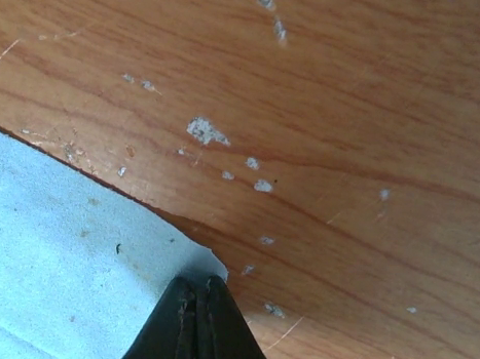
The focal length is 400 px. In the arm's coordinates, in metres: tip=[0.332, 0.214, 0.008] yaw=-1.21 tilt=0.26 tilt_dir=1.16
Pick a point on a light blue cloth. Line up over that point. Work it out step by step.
Light blue cloth: at (3, 296)
Going straight down, the gripper lands at: (198, 292)
Offset right in the picture ≈ -0.053 m
Offset up in the picture ≈ -0.008 m
Picture right, in the arm's axes = (cos(yaw), sin(yaw)) = (cos(-1.21), sin(-1.21)) = (0.353, -0.936)
Picture up, in the arm's axes = (-sin(yaw), cos(yaw)) = (0.936, 0.353)
Move = offset right · picture right + offset up · picture up = -0.053 · (0.353, -0.936) + (-0.008) · (0.936, 0.353) = (-0.026, 0.047) m
Target = tip + move = (0.332, 0.214) + (-0.026, 0.047) = (0.306, 0.261) m
Length of the move = √((-0.026)² + 0.047²) = 0.054 m
Lined up before the move (within 0.02 m)? 0.054 ≥ 0.02, so no
